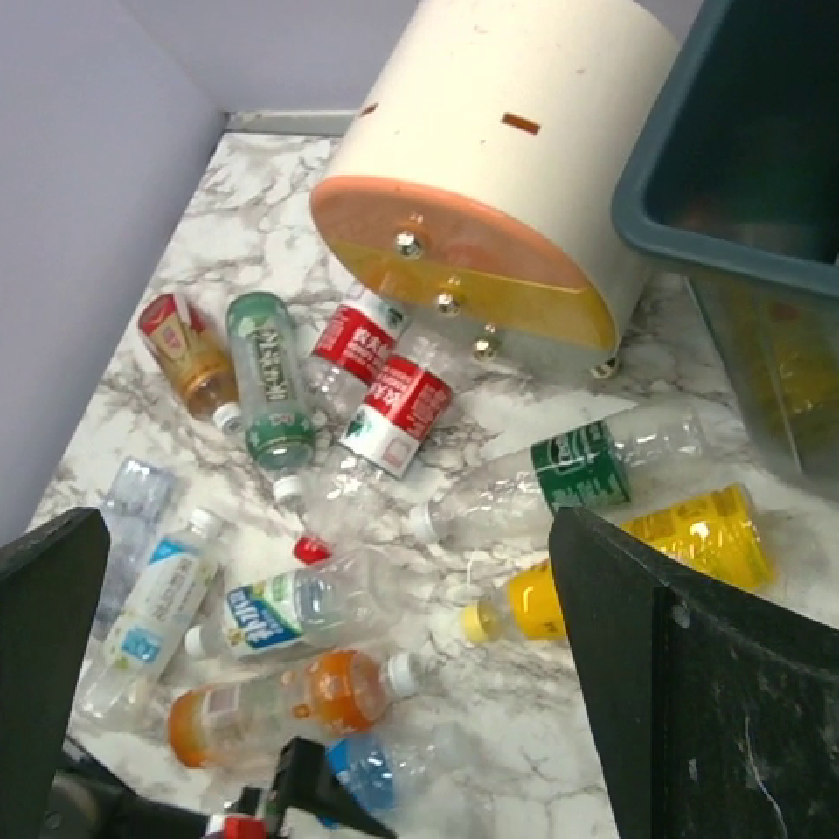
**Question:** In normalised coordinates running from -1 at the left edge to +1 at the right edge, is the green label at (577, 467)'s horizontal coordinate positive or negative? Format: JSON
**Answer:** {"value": "positive"}

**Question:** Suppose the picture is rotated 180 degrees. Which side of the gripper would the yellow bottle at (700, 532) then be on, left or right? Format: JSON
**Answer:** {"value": "left"}

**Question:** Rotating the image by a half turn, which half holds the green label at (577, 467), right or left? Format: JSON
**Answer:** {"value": "left"}

